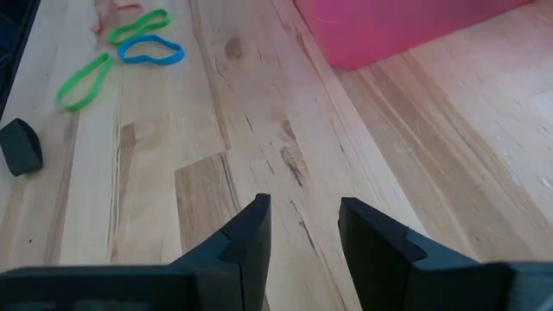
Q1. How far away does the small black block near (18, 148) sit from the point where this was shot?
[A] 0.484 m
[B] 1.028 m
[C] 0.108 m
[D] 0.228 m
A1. [D] 0.228 m

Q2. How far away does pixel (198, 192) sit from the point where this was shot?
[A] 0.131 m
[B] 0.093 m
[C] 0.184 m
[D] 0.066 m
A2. [C] 0.184 m

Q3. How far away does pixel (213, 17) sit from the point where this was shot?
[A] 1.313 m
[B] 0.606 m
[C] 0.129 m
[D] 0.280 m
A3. [D] 0.280 m

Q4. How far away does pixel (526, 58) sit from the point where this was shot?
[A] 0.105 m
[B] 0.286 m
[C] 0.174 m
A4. [C] 0.174 m

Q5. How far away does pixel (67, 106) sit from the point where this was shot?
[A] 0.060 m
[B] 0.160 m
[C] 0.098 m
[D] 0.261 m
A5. [D] 0.261 m

